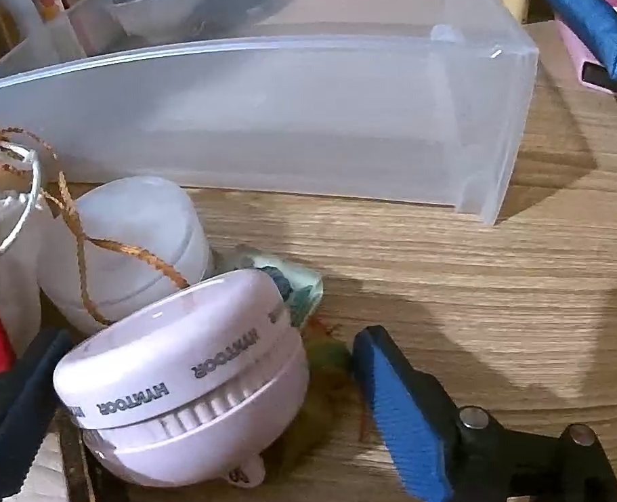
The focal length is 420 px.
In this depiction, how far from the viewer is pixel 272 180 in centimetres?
18.3

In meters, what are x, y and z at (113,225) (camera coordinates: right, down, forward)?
(-0.069, -0.009, 0.138)

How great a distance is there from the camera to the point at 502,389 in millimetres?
123

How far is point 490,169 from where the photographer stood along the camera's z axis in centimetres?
15.0

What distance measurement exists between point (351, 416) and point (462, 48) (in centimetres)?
11.7

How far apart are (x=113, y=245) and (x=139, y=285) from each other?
0.054ft

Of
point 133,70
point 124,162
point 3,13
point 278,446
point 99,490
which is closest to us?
point 99,490

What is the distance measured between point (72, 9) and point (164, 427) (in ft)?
0.918

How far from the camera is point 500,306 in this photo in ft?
0.467

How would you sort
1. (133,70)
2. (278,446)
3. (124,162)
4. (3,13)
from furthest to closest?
1. (3,13)
2. (124,162)
3. (133,70)
4. (278,446)

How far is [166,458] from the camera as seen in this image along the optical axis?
7.7 centimetres

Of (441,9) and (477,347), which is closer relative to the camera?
(477,347)

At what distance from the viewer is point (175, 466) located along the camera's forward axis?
0.078 metres

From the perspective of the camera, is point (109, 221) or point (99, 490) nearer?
point (99, 490)

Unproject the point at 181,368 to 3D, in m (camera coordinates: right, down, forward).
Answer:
(-0.023, 0.023, 0.075)

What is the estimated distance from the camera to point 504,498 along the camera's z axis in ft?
0.191

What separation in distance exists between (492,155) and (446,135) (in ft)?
0.066

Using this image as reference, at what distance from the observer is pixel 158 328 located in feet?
0.257

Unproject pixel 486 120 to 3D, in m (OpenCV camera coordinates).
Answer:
(0.065, -0.043, 0.133)

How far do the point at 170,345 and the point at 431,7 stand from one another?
266mm

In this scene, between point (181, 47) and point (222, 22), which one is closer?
point (181, 47)

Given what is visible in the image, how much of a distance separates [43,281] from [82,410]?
0.073 meters

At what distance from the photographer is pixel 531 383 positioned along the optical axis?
0.402 ft
